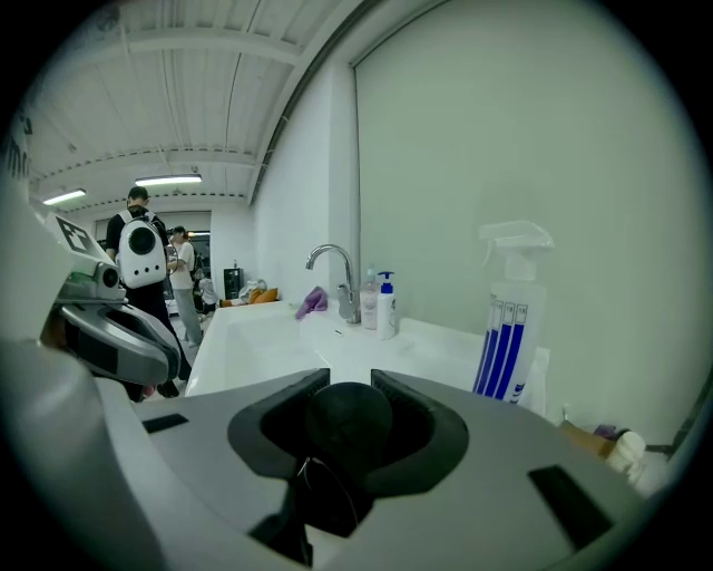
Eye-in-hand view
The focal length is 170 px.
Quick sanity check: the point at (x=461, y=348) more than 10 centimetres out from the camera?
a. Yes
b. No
a.
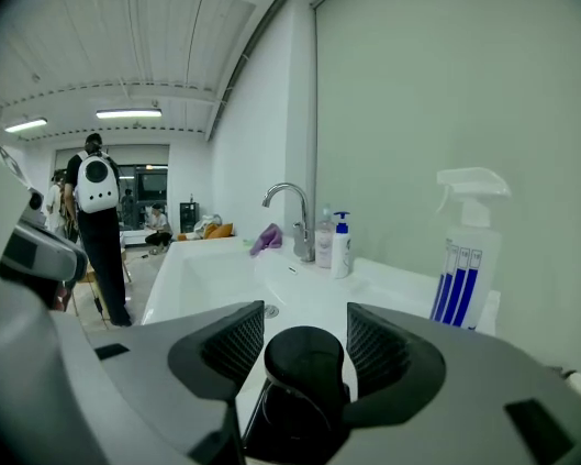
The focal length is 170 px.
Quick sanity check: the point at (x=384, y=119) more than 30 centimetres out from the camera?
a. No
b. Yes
b.
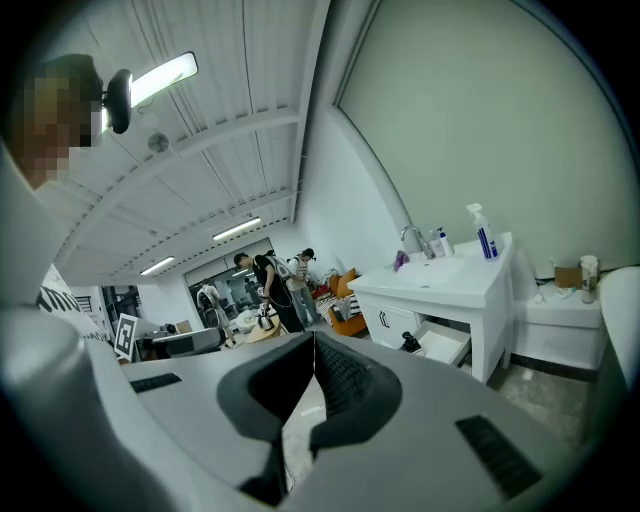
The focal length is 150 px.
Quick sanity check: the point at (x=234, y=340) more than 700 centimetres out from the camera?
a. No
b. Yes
a.
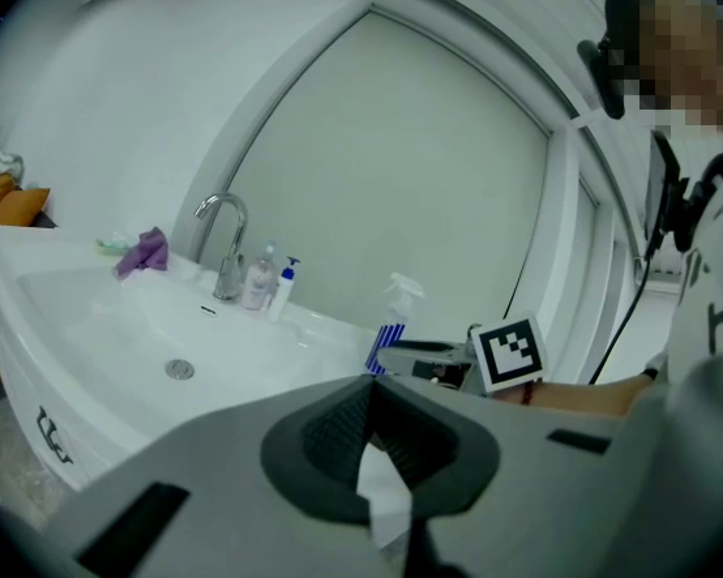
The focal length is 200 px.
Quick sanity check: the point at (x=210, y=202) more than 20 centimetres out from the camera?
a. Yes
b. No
a.
